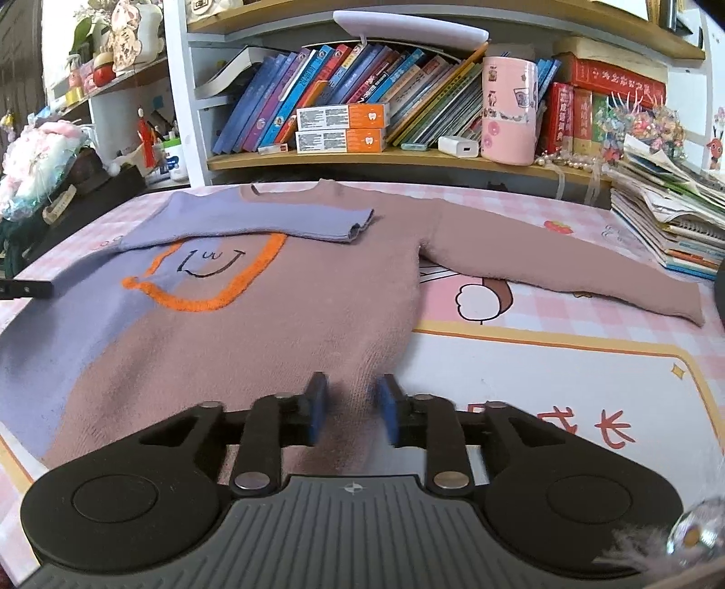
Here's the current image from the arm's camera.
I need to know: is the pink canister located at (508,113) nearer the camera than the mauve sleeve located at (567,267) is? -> no
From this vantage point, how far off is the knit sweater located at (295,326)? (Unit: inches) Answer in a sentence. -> Looking through the camera, the knit sweater located at (295,326) is about 8.1 inches away.
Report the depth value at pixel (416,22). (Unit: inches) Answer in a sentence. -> The distance between the lens and pixel (416,22) is 12.8 inches.
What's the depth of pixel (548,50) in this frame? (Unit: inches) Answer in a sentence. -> Along the camera's viewing axis, pixel (548,50) is 16.7 inches out.
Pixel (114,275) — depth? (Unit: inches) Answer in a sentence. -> Along the camera's viewing axis, pixel (114,275) is 11.3 inches out.
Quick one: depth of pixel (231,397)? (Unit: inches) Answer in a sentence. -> Along the camera's viewing axis, pixel (231,397) is 5.8 inches out.
